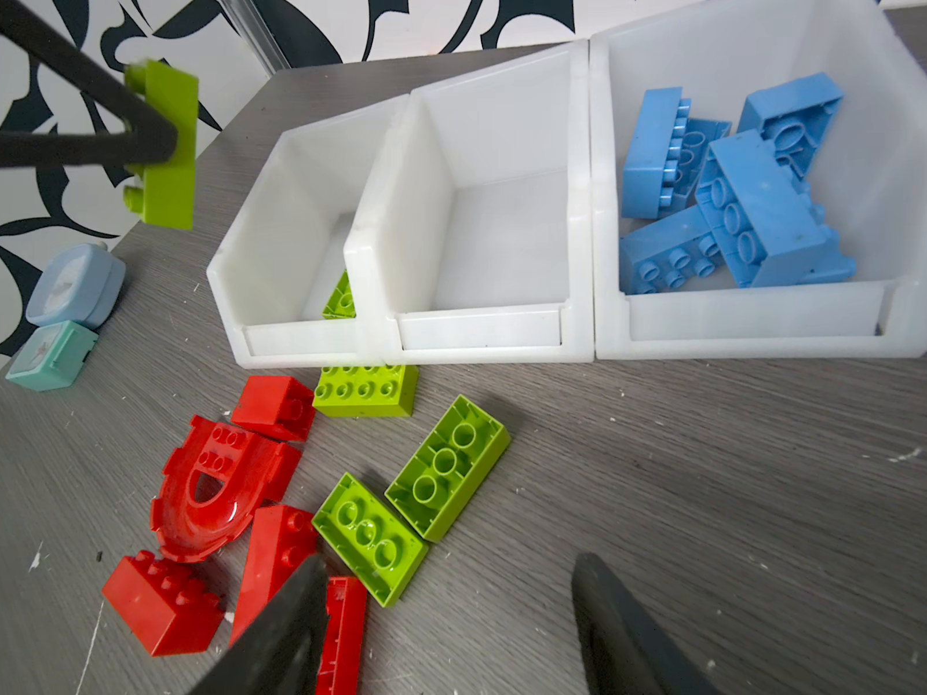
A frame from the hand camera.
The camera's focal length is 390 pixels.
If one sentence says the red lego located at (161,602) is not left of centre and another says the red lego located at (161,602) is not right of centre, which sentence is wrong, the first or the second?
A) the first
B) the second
A) the first
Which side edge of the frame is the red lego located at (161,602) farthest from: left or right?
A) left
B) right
B) right
